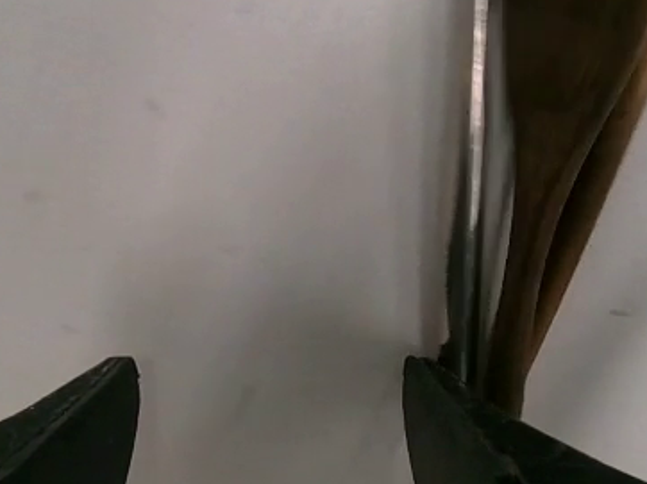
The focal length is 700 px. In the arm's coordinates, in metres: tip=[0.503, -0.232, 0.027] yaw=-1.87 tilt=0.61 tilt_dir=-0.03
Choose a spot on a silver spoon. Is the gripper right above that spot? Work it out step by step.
Silver spoon: pixel (481, 56)
Where the gripper would land: (270, 364)
Error right in the picture ≈ 0.040 m
Error up in the picture ≈ 0.063 m
Picture right, in the arm's axes = (cos(yaw), sin(yaw)) = (cos(-1.87), sin(-1.87)) = (-0.295, -0.956)
Picture up, in the arm's axes = (-sin(yaw), cos(yaw)) = (0.956, -0.295)
Move = error right · picture right + error up · picture up = 0.040 · (-0.295, -0.956) + 0.063 · (0.956, -0.295) = (0.048, -0.057) m
Target = tip + move = (0.503, -0.232) + (0.048, -0.057) = (0.551, -0.289) m
Distance to move = √(0.048² + (-0.057)²) = 0.075 m
Lined up (within 0.02 m)? 0.075 ≥ 0.02, so no
